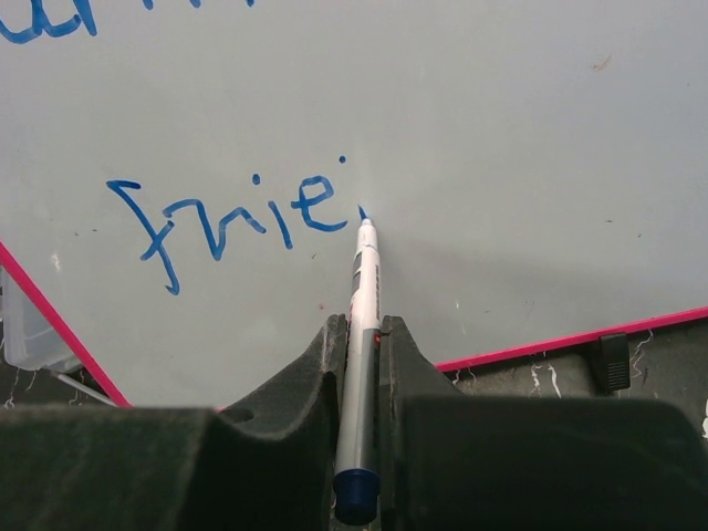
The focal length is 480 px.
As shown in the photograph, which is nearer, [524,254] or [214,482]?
[214,482]

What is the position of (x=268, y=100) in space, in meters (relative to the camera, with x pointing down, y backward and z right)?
(-0.061, -0.181, -0.031)

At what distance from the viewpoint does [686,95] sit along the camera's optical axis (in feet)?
0.576

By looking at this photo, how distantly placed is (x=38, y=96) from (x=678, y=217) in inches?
10.31

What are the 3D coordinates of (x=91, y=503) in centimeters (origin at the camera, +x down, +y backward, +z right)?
(1.5, -3.1, -1.7)

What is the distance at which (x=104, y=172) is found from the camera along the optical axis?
19.5cm

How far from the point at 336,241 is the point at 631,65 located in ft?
0.441

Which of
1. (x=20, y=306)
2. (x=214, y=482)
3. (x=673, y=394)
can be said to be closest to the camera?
(x=214, y=482)

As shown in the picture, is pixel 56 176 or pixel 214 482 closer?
pixel 214 482

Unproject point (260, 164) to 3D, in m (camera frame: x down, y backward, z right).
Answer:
(-0.040, -0.194, -0.037)

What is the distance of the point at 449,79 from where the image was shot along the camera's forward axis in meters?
0.175

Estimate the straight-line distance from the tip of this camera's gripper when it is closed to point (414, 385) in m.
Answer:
0.061

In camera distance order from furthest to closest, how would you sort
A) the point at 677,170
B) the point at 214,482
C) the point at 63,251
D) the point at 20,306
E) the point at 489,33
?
the point at 20,306
the point at 63,251
the point at 677,170
the point at 489,33
the point at 214,482

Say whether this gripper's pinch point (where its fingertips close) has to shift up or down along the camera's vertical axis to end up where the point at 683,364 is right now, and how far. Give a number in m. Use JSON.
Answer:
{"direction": "down", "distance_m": 0.034}

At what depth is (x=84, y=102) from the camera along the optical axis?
181mm

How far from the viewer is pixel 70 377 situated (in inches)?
13.25

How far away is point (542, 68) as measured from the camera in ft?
0.565

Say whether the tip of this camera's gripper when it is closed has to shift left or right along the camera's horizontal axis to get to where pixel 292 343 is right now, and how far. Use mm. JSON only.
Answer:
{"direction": "left", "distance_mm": 34}

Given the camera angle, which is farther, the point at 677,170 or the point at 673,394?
the point at 673,394

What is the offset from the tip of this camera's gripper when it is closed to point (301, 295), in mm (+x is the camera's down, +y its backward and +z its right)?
(-5, -78, -28)

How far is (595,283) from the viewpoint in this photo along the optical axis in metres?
0.222

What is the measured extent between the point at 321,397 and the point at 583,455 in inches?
2.44

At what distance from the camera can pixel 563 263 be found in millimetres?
217

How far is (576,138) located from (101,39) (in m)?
0.178

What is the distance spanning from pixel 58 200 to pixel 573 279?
227 millimetres

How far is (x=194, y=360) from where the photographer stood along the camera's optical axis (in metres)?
0.248

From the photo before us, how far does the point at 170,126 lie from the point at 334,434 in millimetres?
137
